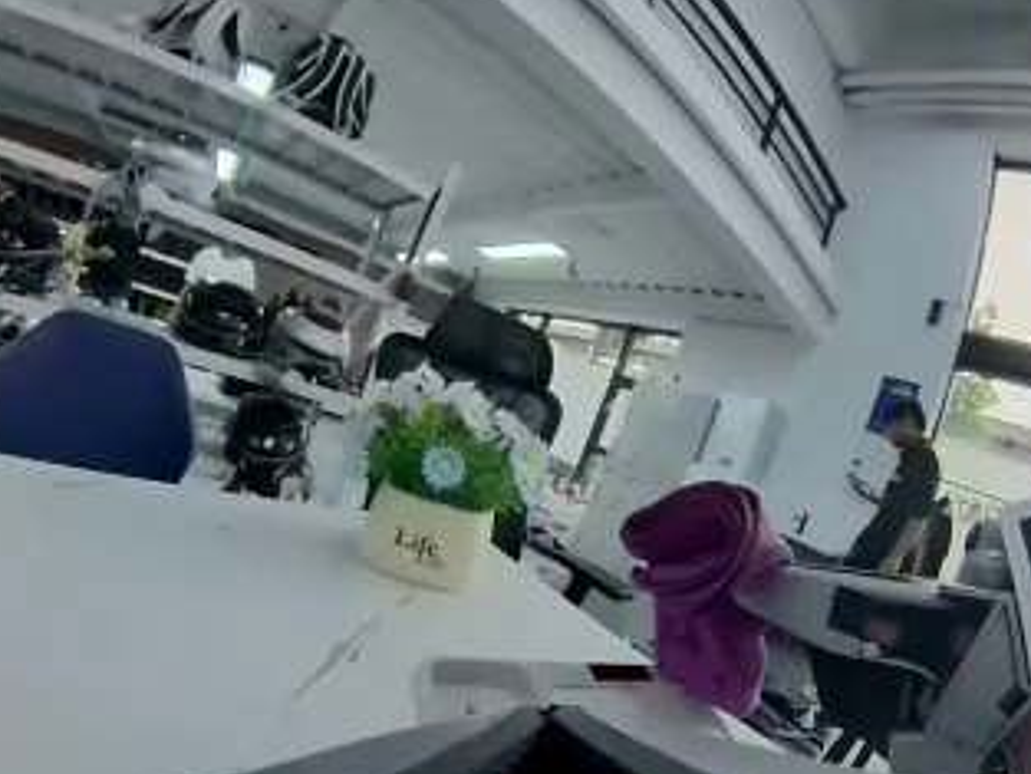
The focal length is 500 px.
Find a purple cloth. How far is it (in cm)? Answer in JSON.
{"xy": [703, 541], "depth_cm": 23.7}
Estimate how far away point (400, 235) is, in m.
4.99
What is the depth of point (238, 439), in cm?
166.8
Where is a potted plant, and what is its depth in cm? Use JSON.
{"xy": [456, 459], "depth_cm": 40.0}
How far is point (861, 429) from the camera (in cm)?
334.5
